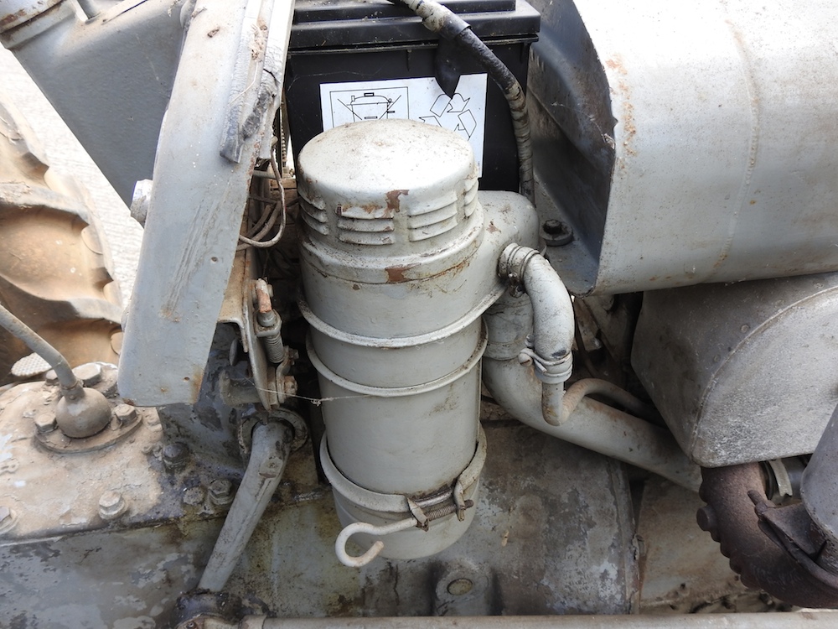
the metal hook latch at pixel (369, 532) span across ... 35 millimeters.
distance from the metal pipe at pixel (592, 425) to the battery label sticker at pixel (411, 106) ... 370 millimeters.
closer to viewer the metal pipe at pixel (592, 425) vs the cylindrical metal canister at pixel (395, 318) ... The cylindrical metal canister.
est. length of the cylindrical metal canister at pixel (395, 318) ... 339 millimeters.
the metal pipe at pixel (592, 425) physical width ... 46 millimeters.
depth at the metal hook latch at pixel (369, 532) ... 952 millimeters.
